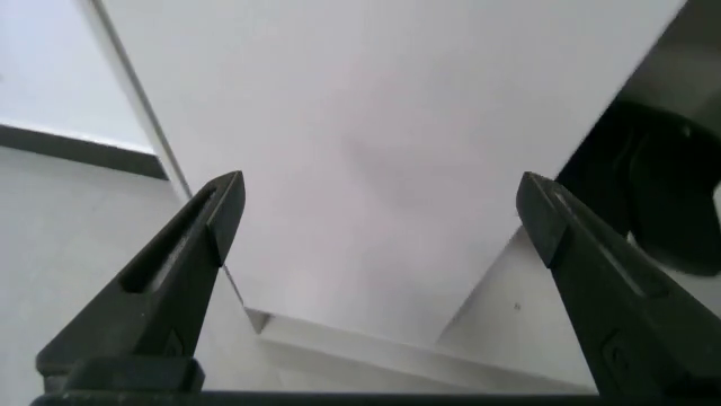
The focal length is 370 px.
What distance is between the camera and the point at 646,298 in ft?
0.241

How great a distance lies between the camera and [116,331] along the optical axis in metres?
0.065

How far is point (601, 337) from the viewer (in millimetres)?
83

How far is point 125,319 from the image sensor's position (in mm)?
67

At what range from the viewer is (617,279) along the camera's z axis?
3.08 inches

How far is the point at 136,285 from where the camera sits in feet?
0.253

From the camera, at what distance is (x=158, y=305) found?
0.071 meters

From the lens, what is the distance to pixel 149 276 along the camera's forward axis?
8.0 centimetres
